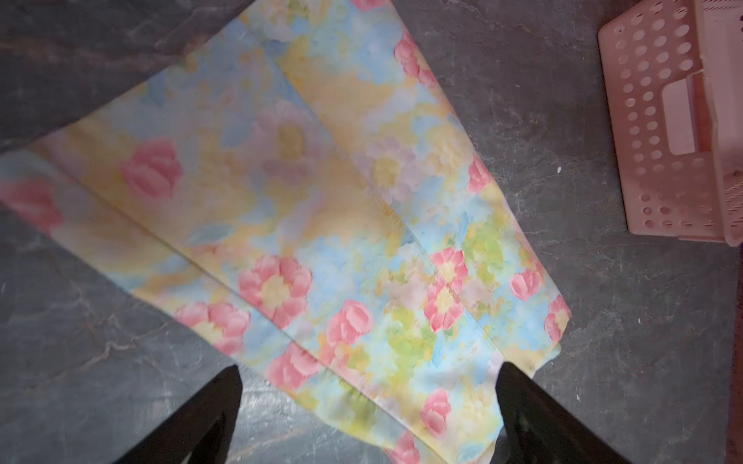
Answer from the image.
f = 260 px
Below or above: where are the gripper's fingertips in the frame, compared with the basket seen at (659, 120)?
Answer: below
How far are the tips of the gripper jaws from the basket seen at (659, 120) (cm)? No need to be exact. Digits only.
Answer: 39
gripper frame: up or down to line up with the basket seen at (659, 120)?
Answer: up
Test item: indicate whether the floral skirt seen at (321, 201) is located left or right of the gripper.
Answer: left
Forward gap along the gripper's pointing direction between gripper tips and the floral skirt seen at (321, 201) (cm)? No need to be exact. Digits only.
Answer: 12
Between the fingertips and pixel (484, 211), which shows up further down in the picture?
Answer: the fingertips
